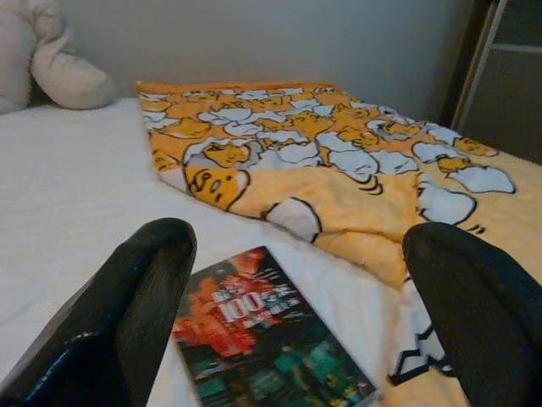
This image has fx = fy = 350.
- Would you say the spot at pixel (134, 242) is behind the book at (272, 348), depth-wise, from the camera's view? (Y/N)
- N
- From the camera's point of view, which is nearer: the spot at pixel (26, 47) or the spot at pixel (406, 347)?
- The spot at pixel (406, 347), by the look of it.
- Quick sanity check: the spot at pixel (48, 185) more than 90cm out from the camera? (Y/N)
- N
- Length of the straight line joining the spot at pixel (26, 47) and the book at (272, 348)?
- I get 104.4cm.
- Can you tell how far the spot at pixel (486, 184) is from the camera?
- 63.8cm, roughly.
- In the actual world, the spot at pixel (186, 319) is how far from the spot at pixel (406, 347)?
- Straight line: 20.9cm.
